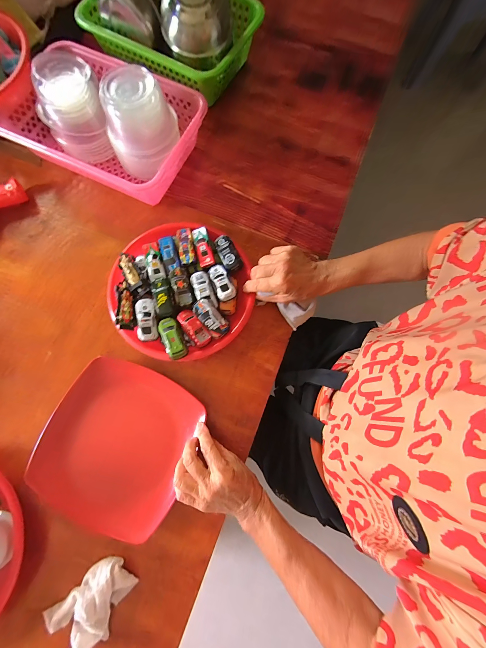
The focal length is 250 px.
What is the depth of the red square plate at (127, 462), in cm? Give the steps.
Opposite edges: (161, 374), (78, 522)
Actual size ≈ 24.7 cm
Size in pixels = √((161 - 78)² + (522 - 374)²) = 170 px
Distance = focal length · actual size / size in pixels = 250 · 24.7 / 170 = 36.3 cm
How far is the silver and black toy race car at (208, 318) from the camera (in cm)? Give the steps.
Opposite edges: (197, 301), (224, 334)
Actual size ≈ 6.5 cm
Size in pixels = √((224 - 197)² + (334 - 301)²) = 43 px
Distance = focal length · actual size / size in pixels = 250 · 6.5 / 43 = 37.8 cm
